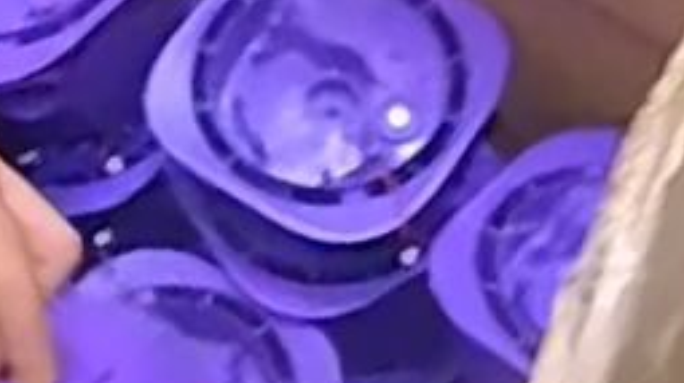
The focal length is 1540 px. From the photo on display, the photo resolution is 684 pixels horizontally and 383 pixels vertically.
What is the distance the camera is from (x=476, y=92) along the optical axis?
67.4 cm

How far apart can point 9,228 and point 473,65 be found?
296mm

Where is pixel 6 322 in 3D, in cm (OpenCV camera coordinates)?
(-9.5, 3.7, 44.4)

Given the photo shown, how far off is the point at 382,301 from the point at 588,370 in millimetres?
357

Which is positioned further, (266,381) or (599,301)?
(266,381)

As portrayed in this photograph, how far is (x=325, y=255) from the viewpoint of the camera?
0.699m

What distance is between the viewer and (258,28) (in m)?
0.708

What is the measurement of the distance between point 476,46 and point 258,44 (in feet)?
0.330

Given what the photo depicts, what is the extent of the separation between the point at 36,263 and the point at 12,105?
0.249 metres

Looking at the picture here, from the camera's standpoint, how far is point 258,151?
0.682 meters

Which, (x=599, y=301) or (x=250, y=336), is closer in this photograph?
(x=599, y=301)

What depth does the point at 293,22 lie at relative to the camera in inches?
27.74

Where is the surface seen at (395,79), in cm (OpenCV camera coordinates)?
(2.4, -5.1, 69.1)

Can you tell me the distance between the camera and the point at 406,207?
0.651 meters

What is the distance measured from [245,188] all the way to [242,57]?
0.260ft

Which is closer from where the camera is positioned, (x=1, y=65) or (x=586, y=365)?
(x=586, y=365)

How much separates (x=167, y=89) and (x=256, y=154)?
0.048 metres

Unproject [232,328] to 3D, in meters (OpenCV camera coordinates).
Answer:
(-0.049, 0.061, 0.696)

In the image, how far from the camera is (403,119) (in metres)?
0.673

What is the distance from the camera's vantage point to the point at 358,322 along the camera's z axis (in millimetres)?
678

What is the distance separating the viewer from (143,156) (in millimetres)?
750
